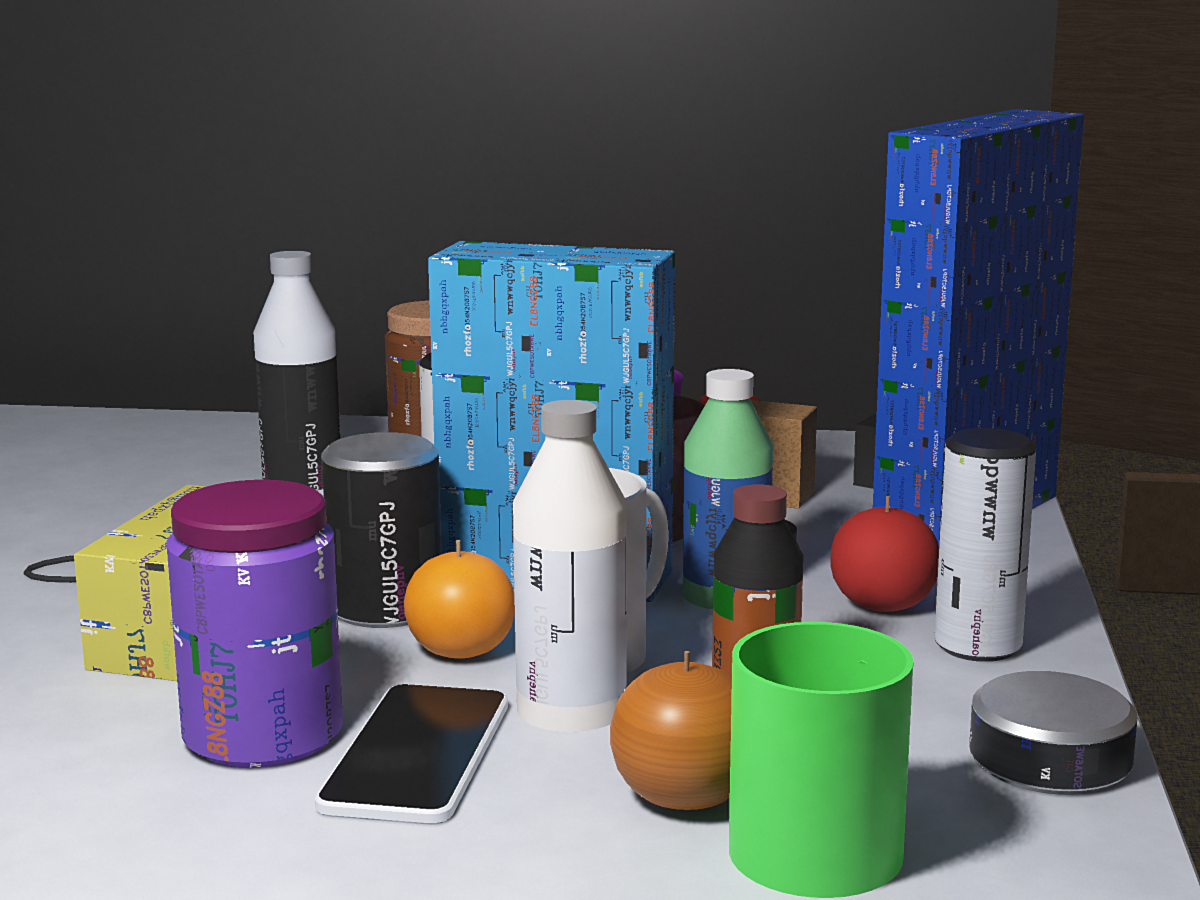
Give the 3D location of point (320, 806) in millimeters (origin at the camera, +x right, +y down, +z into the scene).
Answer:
(-140, 179, 905)

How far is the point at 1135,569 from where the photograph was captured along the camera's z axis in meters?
3.026

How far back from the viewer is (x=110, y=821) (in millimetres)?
901

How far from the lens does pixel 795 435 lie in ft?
4.418

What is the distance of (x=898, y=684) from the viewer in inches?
32.04

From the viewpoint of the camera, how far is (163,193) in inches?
67.57

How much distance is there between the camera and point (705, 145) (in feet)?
5.379

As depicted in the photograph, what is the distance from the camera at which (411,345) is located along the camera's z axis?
4.419 feet

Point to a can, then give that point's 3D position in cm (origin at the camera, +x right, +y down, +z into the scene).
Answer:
(380, 521), at (-13.6, 4.4, 111.6)

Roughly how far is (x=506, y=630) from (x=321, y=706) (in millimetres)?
156

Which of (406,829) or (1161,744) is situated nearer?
(406,829)

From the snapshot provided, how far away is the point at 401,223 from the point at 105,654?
71.7 centimetres

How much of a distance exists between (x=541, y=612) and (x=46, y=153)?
3.165ft

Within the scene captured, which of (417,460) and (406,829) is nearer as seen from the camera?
(406,829)

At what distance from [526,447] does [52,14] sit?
79.7cm

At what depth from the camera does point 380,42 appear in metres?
1.649

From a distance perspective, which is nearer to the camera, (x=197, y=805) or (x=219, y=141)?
(x=197, y=805)

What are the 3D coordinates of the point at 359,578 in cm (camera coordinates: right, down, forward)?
(-15.1, 8.1, 112.9)
